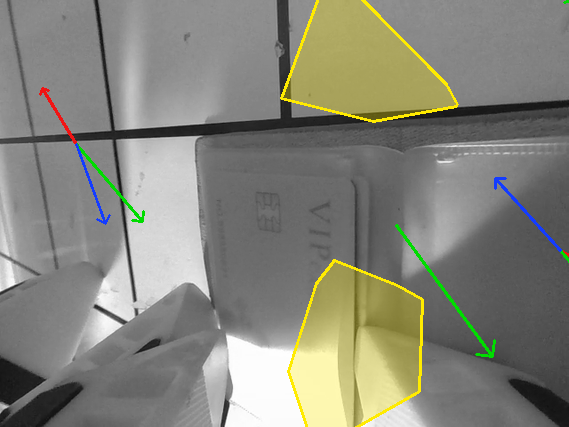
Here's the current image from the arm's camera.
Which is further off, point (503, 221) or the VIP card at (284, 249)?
The VIP card at (284, 249)
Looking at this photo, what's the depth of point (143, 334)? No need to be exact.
105 millimetres
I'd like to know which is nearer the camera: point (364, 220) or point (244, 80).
Point (364, 220)
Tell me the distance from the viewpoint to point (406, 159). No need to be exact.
81 millimetres
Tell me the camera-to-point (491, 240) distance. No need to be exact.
74 millimetres
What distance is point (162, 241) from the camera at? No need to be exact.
154 millimetres
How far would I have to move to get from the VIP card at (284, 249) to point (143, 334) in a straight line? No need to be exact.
50 millimetres
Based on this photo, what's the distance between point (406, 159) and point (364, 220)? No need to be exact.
17 millimetres
